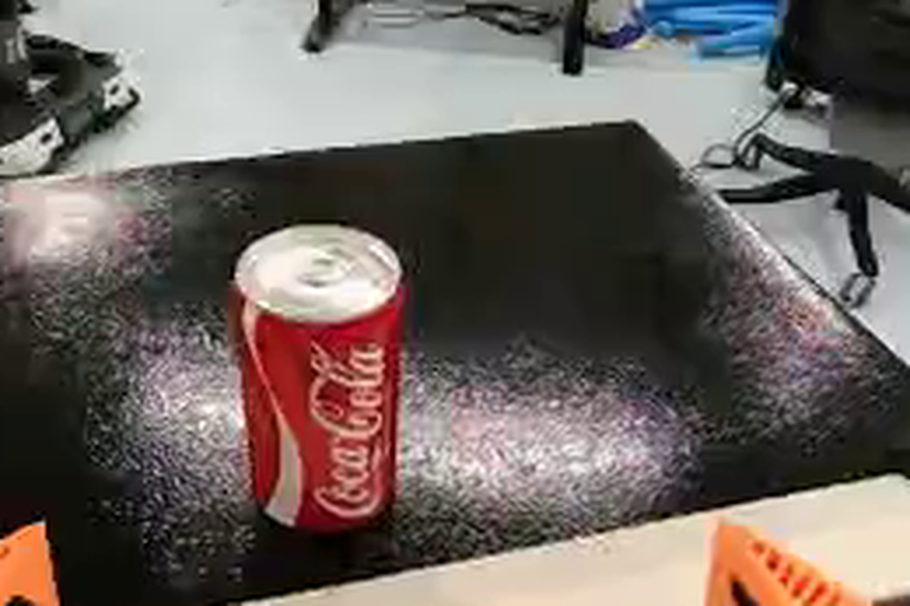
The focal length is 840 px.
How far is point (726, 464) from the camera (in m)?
0.353
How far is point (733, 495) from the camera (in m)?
0.339
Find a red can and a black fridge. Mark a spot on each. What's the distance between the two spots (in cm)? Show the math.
Red can: at (323, 408), depth ≈ 27.7 cm
Black fridge: at (586, 348), depth ≈ 41.0 cm
Offset across the image ≈ 12.3 cm
Depth offset = 41.0 - 27.7 = 13.3 cm
Straight-line distance = √(offset across the image² + depth offset²) = √(12.3² + 13.3²) = 18.1 cm
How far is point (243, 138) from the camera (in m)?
2.321
